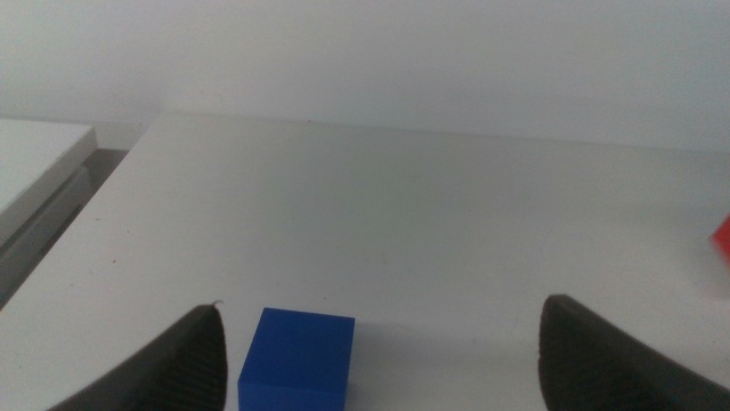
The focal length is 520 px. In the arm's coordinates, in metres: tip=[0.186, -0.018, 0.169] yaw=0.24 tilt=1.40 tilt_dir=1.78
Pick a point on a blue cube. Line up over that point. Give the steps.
Blue cube: at (298, 359)
Going straight down, the gripper lands: below the image
Error right in the image ≈ -0.024 m
Error up in the image ≈ 0.092 m
Image right, in the arm's axes = (cos(yaw), sin(yaw)) = (cos(0.24), sin(0.24)) = (0.971, 0.238)
Image up, in the arm's axes = (-sin(yaw), cos(yaw)) = (-0.238, 0.971)
Move = error right × image right + error up × image up = -0.024 × (0.971, 0.238) + 0.092 × (-0.238, 0.971) = (-0.045, 0.084) m
New position = tip + move = (0.186, -0.018) + (-0.045, 0.084) = (0.141, 0.066) m
Length of the move = √((-0.045)² + 0.084²) = 0.095 m
Lined up already (within 0.02 m)? 0.095 ≥ 0.02, so no
